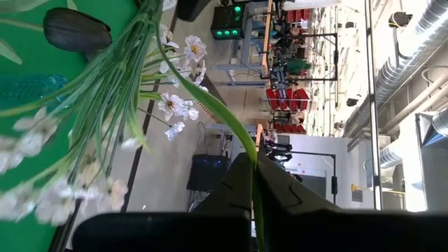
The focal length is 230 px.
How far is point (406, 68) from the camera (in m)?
2.961
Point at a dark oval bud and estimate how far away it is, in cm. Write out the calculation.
Position in the image: (75, 30)
Opposite edges: (68, 51), (85, 13)
Apparent size = √((85 − 68)² + (51 − 13)²) = 42 px
Actual size ≈ 3.2 cm
Depth = focal length × actual size ÷ apparent size = 230 × 3.2 ÷ 42 = 17.5 cm
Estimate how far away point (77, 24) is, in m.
0.171
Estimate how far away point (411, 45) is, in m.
2.774
